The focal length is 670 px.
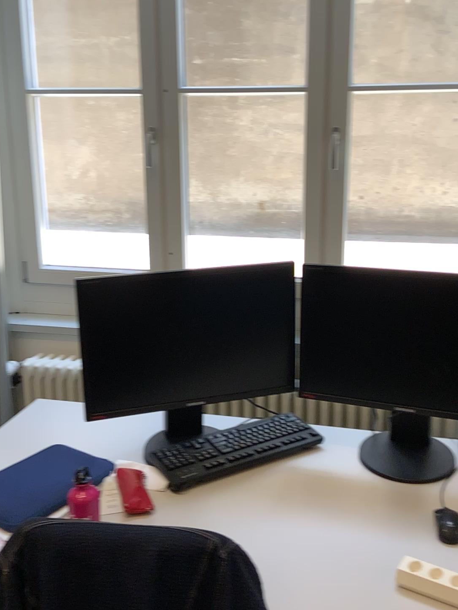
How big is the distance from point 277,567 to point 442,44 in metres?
3.50

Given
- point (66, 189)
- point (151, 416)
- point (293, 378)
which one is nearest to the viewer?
point (293, 378)

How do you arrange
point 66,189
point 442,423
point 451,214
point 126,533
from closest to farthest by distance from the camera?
point 126,533 < point 442,423 < point 451,214 < point 66,189

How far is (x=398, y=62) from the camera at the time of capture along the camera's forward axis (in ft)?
13.1

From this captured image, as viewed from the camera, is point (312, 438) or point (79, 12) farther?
point (79, 12)

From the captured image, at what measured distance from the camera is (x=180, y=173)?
2554 mm

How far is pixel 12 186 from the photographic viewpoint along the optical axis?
8.85 ft

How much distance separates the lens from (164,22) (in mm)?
2400

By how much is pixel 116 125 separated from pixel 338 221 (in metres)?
2.81

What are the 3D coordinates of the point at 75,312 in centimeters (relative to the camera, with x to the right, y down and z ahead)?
(-38, 2, 170)

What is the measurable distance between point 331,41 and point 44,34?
1.55 metres

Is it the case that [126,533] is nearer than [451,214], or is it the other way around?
[126,533]

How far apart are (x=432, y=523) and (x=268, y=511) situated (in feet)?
1.20

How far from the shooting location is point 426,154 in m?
4.13

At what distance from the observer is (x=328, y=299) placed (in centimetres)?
172

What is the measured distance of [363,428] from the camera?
7.55 ft

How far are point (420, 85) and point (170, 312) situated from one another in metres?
1.16

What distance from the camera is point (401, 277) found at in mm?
1635

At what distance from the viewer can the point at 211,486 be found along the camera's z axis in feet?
5.49

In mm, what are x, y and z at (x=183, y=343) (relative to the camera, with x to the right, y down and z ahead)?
(-116, 98, 1715)

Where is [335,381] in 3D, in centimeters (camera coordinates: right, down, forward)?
(28, 20, 175)

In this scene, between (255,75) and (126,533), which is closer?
(126,533)

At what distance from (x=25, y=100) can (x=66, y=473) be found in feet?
5.27
